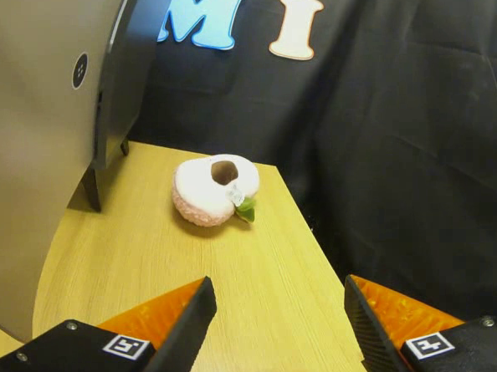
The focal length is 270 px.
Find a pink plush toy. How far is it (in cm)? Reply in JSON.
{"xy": [212, 189], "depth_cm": 45.9}
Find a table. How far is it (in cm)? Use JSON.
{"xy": [246, 306], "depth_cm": 34.9}
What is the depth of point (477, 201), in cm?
55.6
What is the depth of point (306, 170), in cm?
109.3
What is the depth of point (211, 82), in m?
0.83
